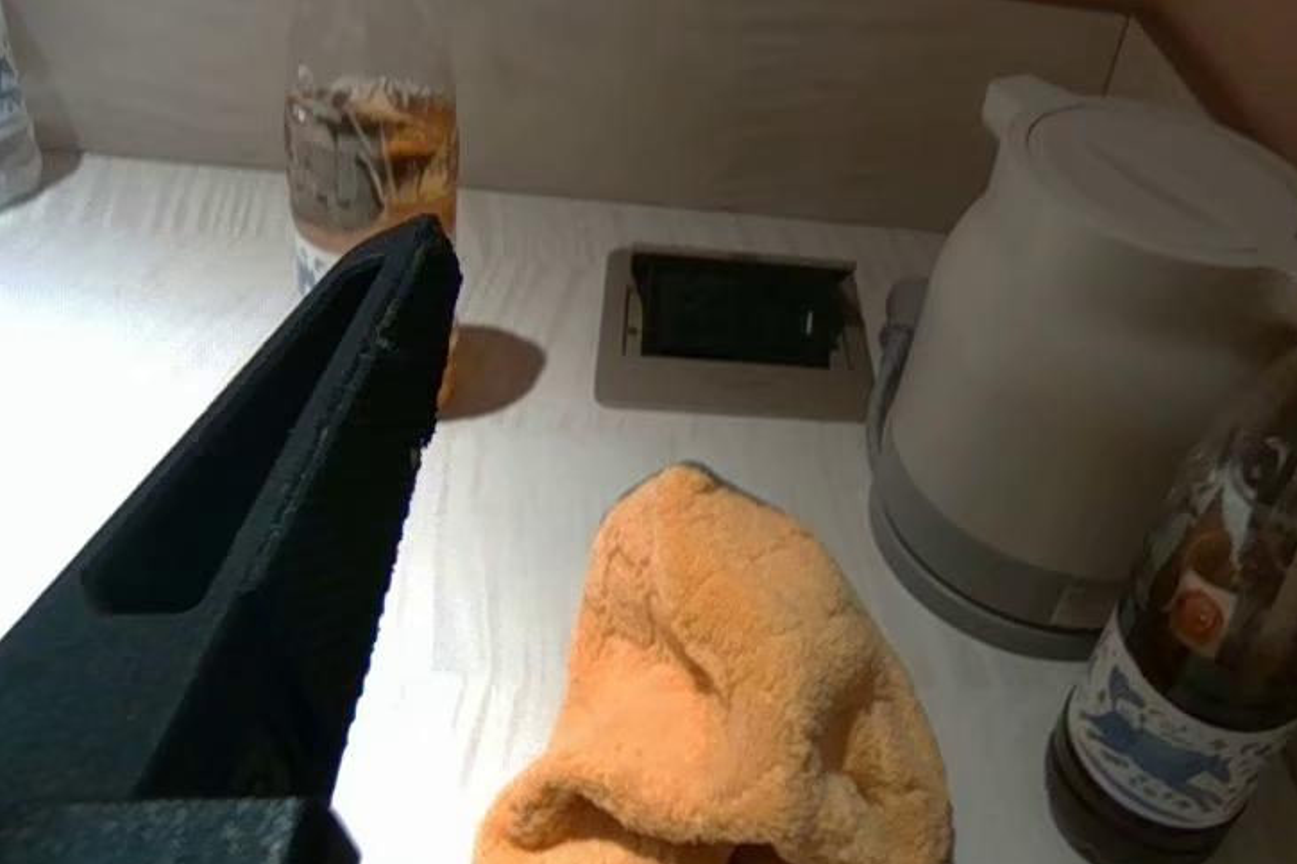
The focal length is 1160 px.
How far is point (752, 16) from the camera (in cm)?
61.2
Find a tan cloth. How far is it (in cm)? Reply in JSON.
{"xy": [732, 775], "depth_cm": 29.6}
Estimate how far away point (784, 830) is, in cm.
28.8
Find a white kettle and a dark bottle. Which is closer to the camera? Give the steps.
White kettle: pixel (1129, 260), depth ≈ 36.4 cm
Dark bottle: pixel (1233, 632), depth ≈ 31.4 cm
Comparison: 31.4 < 36.4
Closer: dark bottle
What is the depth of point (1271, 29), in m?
0.512
